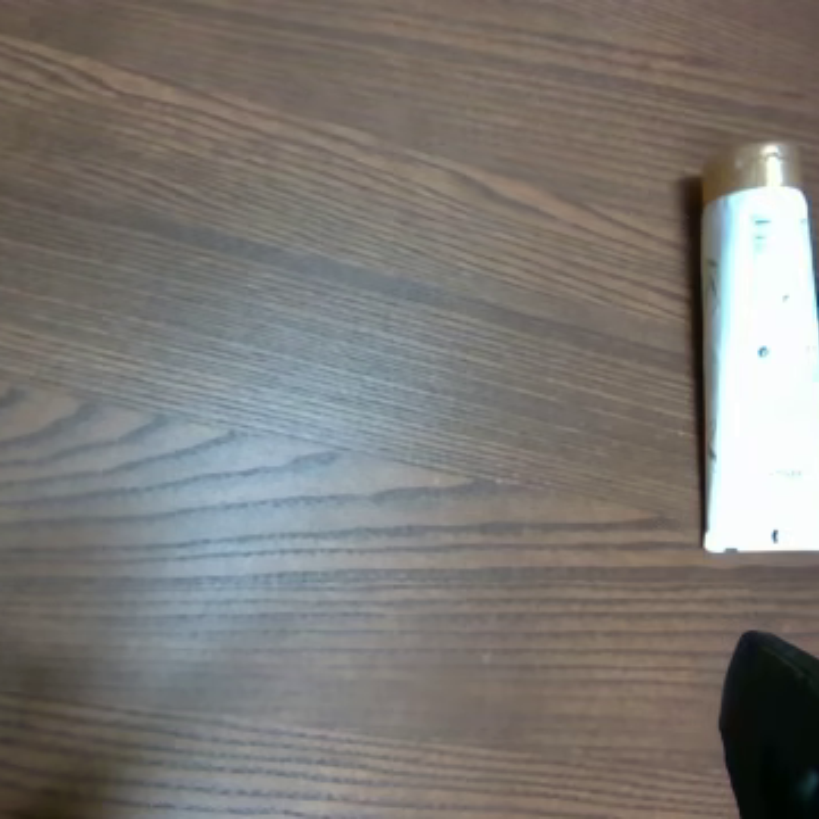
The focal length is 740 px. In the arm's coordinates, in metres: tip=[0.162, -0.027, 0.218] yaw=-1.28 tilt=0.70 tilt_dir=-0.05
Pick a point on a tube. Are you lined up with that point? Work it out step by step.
Tube: pixel (767, 456)
Where the gripper would land, going straight down: (175, 593)
Gap right in the image ≈ 0.283 m
Gap up in the image ≈ 0.068 m
Image right, in the arm's axes = (cos(yaw), sin(yaw)) = (cos(-1.28), sin(-1.28)) = (0.287, -0.958)
Image up, in the arm's axes = (-sin(yaw), cos(yaw)) = (0.958, 0.287)
Move = gap right · image right + gap up · image up = 0.283 · (0.287, -0.958) + 0.068 · (0.958, 0.287) = (0.146, -0.252) m
Target = tip + move = (0.162, -0.027) + (0.146, -0.252) = (0.308, -0.279) m
Length of the move = √(0.146² + (-0.252)²) = 0.291 m
Lined up (within 0.02 m)? 0.291 ≥ 0.02, so no
